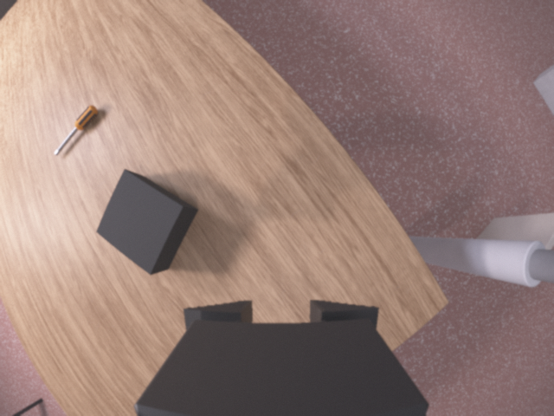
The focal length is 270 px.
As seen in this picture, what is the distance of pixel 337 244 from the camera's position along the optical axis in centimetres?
37.3

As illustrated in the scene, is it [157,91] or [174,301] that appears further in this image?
[157,91]

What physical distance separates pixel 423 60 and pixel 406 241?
51.46 inches

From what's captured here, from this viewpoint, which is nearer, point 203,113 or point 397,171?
point 203,113

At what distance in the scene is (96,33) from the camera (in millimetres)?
440

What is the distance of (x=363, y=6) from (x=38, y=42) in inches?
62.48

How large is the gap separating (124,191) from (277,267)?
0.25m

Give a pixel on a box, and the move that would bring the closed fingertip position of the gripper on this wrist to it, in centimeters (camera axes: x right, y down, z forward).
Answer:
(145, 222), offset (-18.1, -4.0, 18.4)

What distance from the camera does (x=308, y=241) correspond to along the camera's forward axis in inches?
14.81

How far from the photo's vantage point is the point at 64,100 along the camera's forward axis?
428mm

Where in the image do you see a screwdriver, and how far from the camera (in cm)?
(80, 125), 39.5 cm

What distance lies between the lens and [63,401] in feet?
1.23

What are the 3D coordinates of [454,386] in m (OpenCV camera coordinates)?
(0.977, 0.977, 0.994)

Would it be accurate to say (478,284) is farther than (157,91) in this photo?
Yes

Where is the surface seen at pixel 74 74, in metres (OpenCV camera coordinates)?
(-0.467, -0.309, 0.433)

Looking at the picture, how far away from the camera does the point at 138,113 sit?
0.41 meters

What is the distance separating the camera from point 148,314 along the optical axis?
0.38m

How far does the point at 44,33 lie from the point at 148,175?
2.323ft

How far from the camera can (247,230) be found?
0.38 m
